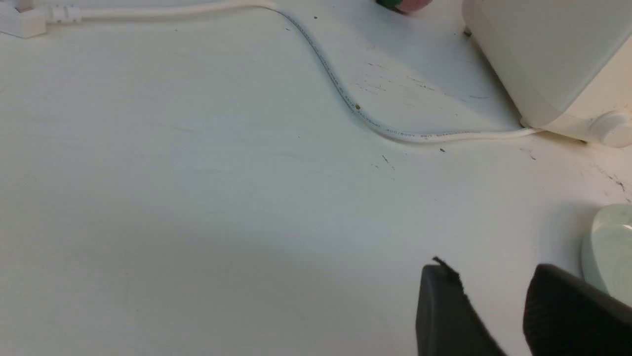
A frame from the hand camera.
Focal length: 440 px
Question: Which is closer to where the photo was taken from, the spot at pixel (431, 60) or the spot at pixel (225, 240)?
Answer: The spot at pixel (225, 240)

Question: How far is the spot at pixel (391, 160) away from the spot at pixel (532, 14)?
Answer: 0.206 meters

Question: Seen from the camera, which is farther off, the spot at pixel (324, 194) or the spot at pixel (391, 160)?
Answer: The spot at pixel (391, 160)

